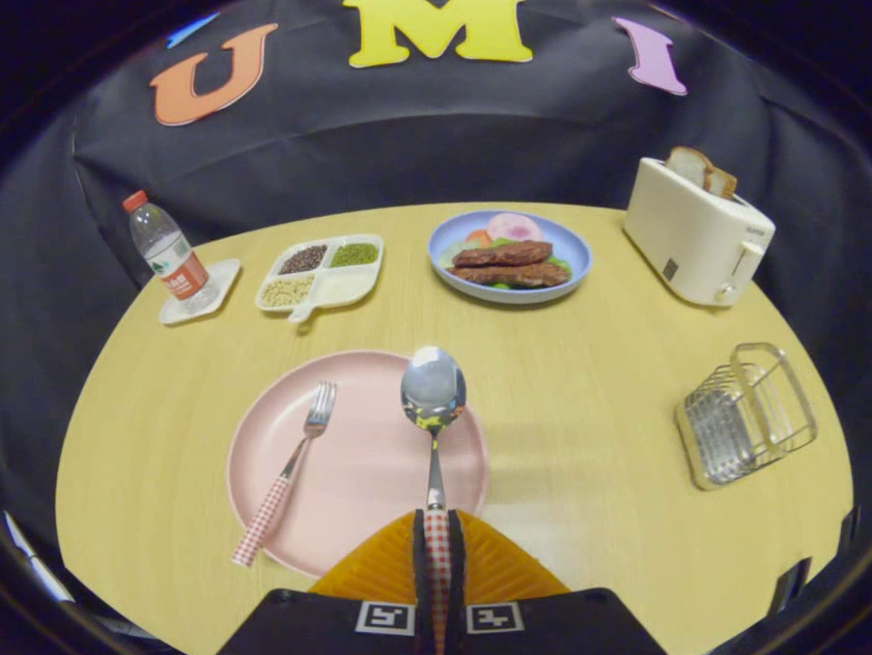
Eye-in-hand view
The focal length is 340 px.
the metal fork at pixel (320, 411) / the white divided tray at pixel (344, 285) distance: 18.7 cm
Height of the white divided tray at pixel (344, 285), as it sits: 2.0 cm
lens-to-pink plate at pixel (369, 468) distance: 24.9 cm
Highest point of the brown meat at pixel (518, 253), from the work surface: 4.6 cm
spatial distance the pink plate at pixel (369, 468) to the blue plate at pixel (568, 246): 39.6 cm
